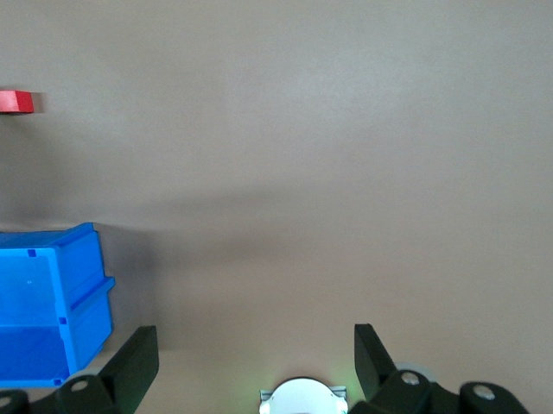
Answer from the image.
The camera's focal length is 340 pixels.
Input: How far off is the red cube at column 15, row 102 from whoever took this picture?
Output: 575 mm
Input: Now find how far the point at column 145, row 373 is from the red cube at column 15, row 102.
Output: 646 mm
Input: How much is the distance from the point at column 339, row 269 to the point at column 15, row 348?
Output: 647 mm
Input: What's the length of the vector from the point at column 123, row 376 to the point at column 225, row 345?
Output: 637 mm
Input: Tell me the distance between the point at column 413, row 265 and the point at column 418, row 286.
Output: 47 mm
Input: What's the z-distance of the point at column 145, row 373 from the camera?
Output: 136 mm
